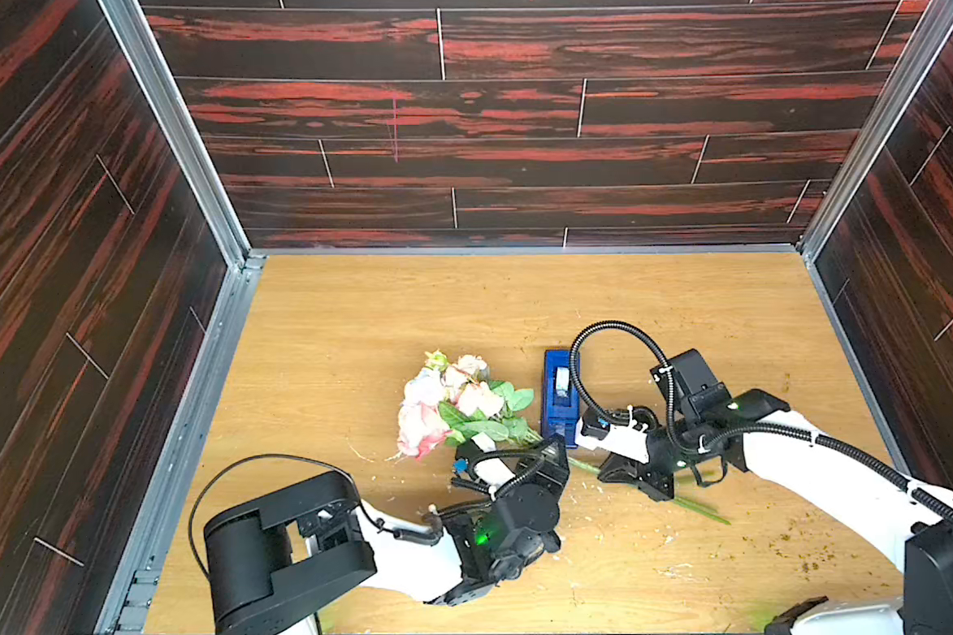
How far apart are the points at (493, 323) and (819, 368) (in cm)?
58.3
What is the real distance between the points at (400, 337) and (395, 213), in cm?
25.3
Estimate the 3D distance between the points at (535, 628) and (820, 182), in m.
0.926
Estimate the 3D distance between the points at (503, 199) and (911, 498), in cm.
82.0
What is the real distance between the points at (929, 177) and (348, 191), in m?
0.967
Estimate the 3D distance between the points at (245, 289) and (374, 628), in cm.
70.1
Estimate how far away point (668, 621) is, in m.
0.799
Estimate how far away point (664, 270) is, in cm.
118.4
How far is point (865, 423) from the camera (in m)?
0.975
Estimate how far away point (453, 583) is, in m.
0.619
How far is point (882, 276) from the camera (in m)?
1.022
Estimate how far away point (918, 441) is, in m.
0.941
